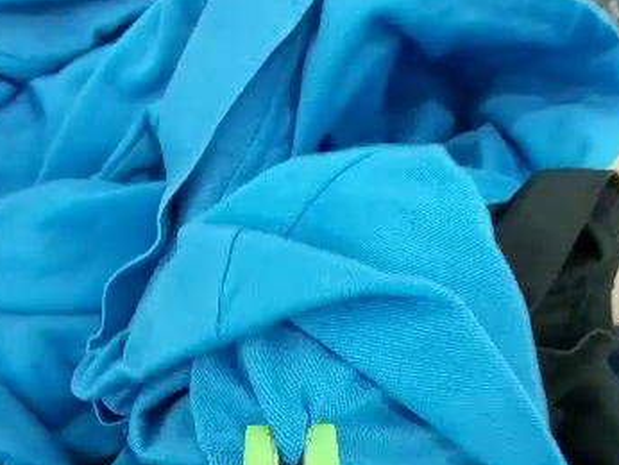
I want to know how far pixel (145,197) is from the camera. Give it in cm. 25.3
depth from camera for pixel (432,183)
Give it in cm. 18.7
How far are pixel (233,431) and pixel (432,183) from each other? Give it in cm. 9.1
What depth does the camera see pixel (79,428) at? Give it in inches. 10.0
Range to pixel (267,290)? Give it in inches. 6.9
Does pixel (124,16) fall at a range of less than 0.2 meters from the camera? no
